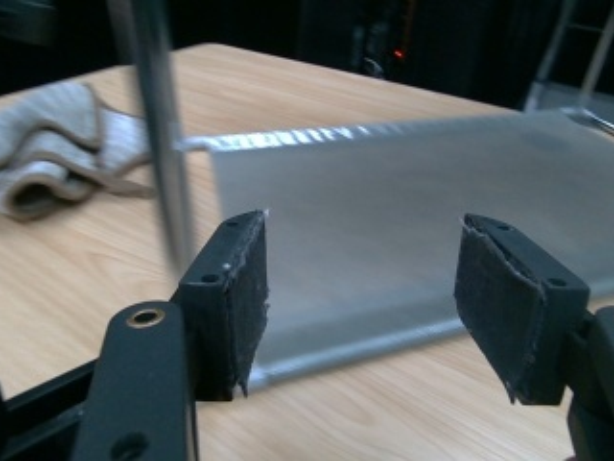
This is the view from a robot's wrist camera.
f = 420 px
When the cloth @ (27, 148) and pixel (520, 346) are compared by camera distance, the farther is the cloth @ (27, 148).
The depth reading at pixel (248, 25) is 59.6 in.
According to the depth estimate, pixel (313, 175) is 14.3 in from the camera.
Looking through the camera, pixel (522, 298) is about 3.0 in away.
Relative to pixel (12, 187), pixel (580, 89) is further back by 47.3 in.
